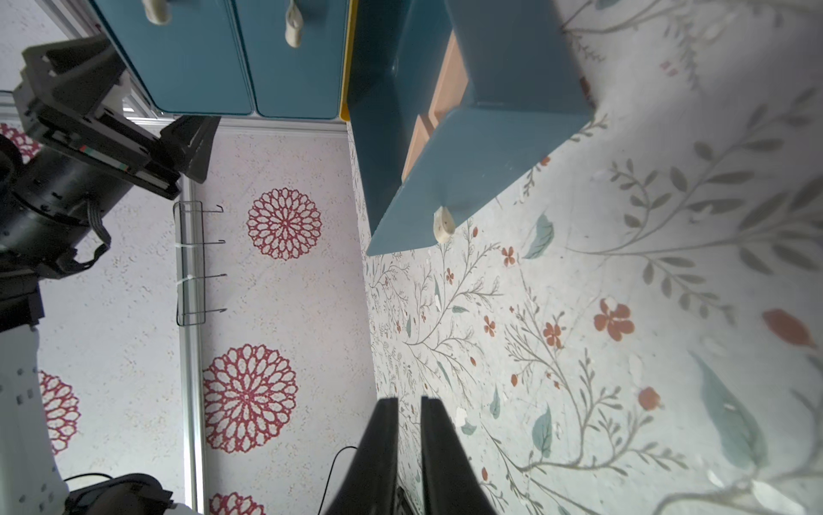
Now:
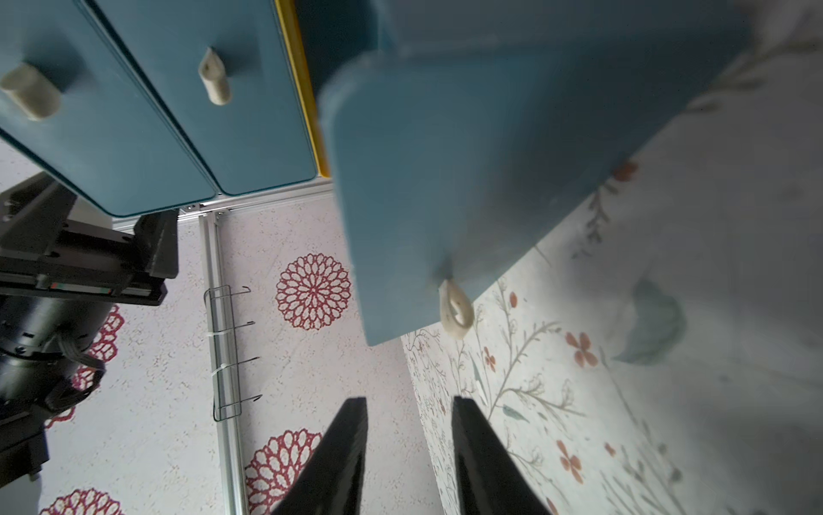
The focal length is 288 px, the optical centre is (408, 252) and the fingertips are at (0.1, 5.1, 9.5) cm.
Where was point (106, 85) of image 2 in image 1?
[204, 4]
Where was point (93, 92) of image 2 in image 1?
[192, 7]
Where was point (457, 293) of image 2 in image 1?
[446, 216]
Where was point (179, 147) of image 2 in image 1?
[238, 67]
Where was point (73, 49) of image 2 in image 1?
out of view
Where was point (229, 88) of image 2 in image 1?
[301, 35]
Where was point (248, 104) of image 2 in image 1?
[306, 48]
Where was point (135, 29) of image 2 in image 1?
out of view
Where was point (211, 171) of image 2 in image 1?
[254, 93]
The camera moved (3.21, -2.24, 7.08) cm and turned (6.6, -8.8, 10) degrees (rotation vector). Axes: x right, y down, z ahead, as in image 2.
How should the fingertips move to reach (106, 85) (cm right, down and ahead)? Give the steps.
Match in image 1: (204, 4)
Lens distortion: small
With the camera's turn undone = (204, 4) rotated by (-6.6, 8.8, -10) degrees = (246, 104)
Disparity in x = 246 - 106 = 140 px
Pixels from centre = 246 - 408 = -162 px
Depth = (focal length × move right - pixels from centre × move ahead) / disparity = (288 × 3.21 - (-162) × 7.08) / 140 = (924.48 - (-1146.96)) / 140 = 2071.44 / 140 = 14.8 cm
Right of the camera ≈ -15.6 cm
Down from the camera ≈ -8.0 cm
From the fingertips = (right, down, depth) - fingertips = (-15.6, -8.0, 14.8) - (0.1, 5.1, 9.5) = (-15.7, -13.1, 5.3) cm
Between the fingers? no
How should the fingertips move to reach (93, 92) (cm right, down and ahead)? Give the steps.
Match in image 1: (192, 7)
Lens distortion: small
With the camera's turn undone = (192, 7) rotated by (-6.6, 8.8, -10) degrees = (238, 109)
Disparity in x = 238 - 93 = 145 px
Pixels from centre = 238 - 408 = -170 px
Depth = (focal length × move right - pixels from centre × move ahead) / disparity = (288 × 3.21 - (-170) × 7.08) / 145 = (924.48 - (-1203.6)) / 145 = 2128.08 / 145 = 14.7 cm
Right of the camera ≈ -16.2 cm
Down from the camera ≈ -7.7 cm
From the fingertips = (right, down, depth) - fingertips = (-16.2, -7.7, 14.7) - (0.1, 5.1, 9.5) = (-16.3, -12.8, 5.2) cm
Between the fingers? no
